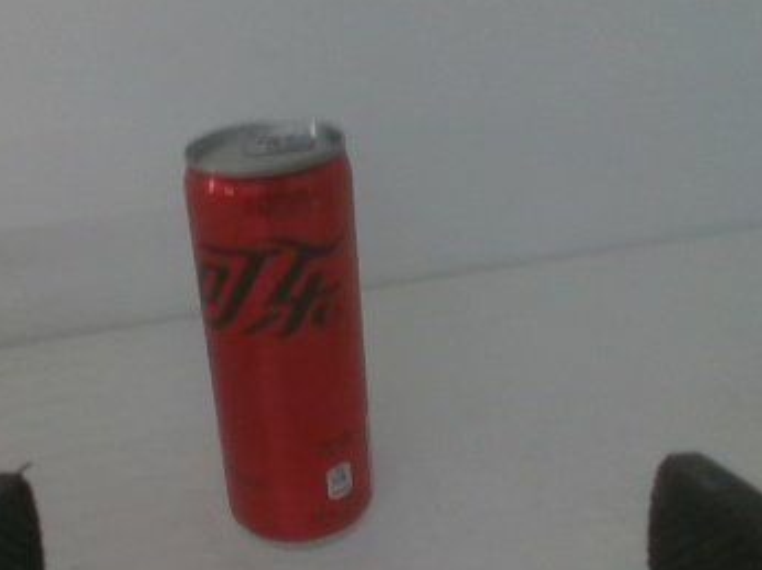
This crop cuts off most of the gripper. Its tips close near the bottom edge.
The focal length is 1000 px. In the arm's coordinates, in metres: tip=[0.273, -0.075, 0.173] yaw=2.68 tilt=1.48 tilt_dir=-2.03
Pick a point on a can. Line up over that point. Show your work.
Can: pixel (276, 329)
Going straight down, the gripper lands: below the picture
Gap right in the picture ≈ -0.015 m
Gap up in the picture ≈ 0.182 m
Picture right, in the arm's axes = (cos(yaw), sin(yaw)) = (cos(2.68), sin(2.68)) = (-0.895, 0.445)
Picture up, in the arm's axes = (-sin(yaw), cos(yaw)) = (-0.445, -0.895)
Move = gap right * picture right + gap up * picture up = -0.015 * (-0.895, 0.445) + 0.182 * (-0.445, -0.895) = (-0.068, -0.170) m
New position = tip + move = (0.273, -0.075) + (-0.068, -0.170) = (0.205, -0.245) m
Distance to move = sqrt((-0.068)^2 + (-0.170)^2) = 0.183 m
Lined up before moving (within 0.02 m)? 0.183 >= 0.02, so no
